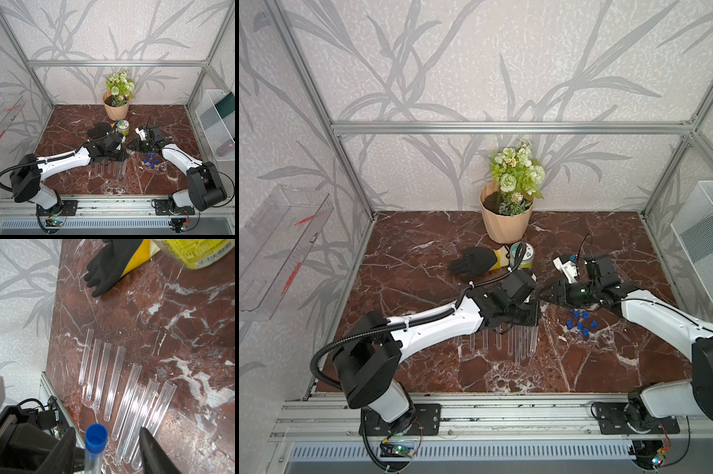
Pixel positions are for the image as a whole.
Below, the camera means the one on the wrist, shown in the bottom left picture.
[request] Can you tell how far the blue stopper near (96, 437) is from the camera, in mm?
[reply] 90 millimeters.
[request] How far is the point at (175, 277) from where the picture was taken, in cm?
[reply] 19.6 centimeters.
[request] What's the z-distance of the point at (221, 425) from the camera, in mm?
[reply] 153 millimeters.
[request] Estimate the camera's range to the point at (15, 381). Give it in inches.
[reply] 24.7 inches.
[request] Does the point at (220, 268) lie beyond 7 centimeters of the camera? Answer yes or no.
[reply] Yes.
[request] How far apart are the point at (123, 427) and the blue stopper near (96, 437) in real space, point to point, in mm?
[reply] 178 millimeters.
